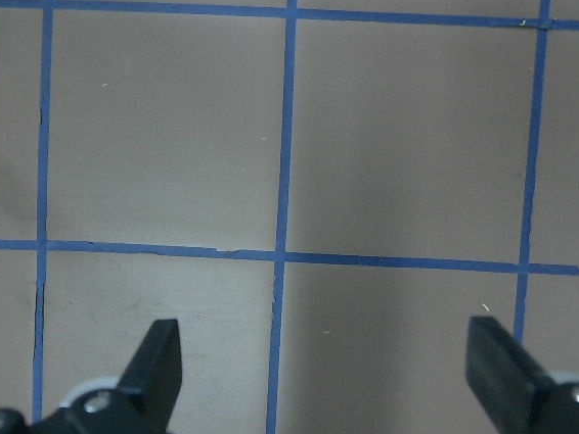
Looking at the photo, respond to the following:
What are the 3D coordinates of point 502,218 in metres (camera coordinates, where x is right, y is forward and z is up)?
(0.207, 0.465, -0.001)

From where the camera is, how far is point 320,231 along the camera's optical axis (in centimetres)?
46.9

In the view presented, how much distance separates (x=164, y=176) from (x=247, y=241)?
10.4cm

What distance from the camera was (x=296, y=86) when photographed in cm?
46.2

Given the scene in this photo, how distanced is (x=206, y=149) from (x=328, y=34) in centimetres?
16.2

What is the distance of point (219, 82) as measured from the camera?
18.22 inches

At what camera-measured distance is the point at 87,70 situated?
1.523 feet

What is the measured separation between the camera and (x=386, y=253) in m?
0.469

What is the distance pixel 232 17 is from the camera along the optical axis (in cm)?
45.9

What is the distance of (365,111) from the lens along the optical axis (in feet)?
1.515

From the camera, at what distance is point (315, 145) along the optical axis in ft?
1.525

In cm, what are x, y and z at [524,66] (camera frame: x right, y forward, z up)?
(22.5, 45.6, 14.4)

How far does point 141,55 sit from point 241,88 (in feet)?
0.336

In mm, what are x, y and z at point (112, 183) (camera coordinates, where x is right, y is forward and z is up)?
(-175, 470, 33)

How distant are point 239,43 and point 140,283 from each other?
25.5 centimetres

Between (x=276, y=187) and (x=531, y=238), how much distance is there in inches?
9.95

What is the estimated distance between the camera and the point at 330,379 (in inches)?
18.79

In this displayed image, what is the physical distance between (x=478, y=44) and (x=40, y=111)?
43.0cm
